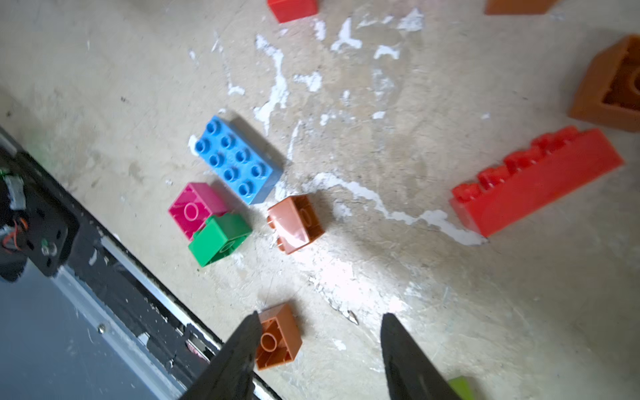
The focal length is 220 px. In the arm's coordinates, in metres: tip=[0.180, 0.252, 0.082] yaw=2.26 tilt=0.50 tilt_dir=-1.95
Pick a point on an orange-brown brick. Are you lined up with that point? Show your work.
Orange-brown brick: pixel (277, 340)
Going straight down, the gripper lands at: (346, 268)
Offset right in the picture ≈ -0.047 m
Offset up in the picture ≈ -0.048 m
Picture right, in the arm's axes = (cos(yaw), sin(yaw)) = (cos(2.26), sin(2.26)) = (-0.636, 0.772)
Picture up, in the arm's axes = (-sin(yaw), cos(yaw)) = (-0.772, -0.636)
Move = offset right × picture right + offset up × picture up = -0.047 × (-0.636, 0.772) + (-0.048) × (-0.772, -0.636) = (0.067, -0.006) m
New position = tip + move = (0.180, 0.252) + (0.067, -0.006) = (0.247, 0.246) m
Length of the move = √(0.067² + (-0.006)²) = 0.067 m
Lined up (within 0.02 m)? 0.067 ≥ 0.02, so no
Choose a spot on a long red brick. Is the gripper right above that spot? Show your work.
Long red brick: pixel (537, 184)
Going straight down, the gripper lands at: (346, 268)
Offset right in the picture ≈ 0.098 m
Offset up in the picture ≈ 0.058 m
Picture right, in the arm's axes = (cos(yaw), sin(yaw)) = (cos(2.26), sin(2.26)) = (-0.636, 0.772)
Picture up, in the arm's axes = (-sin(yaw), cos(yaw)) = (-0.772, -0.636)
Move = offset right × picture right + offset up × picture up = 0.098 × (-0.636, 0.772) + 0.058 × (-0.772, -0.636) = (-0.107, 0.039) m
New position = tip + move = (0.180, 0.252) + (-0.107, 0.039) = (0.073, 0.291) m
Length of the move = √((-0.107)² + 0.039²) = 0.114 m
Lined up (within 0.02 m)? 0.114 ≥ 0.02, so no
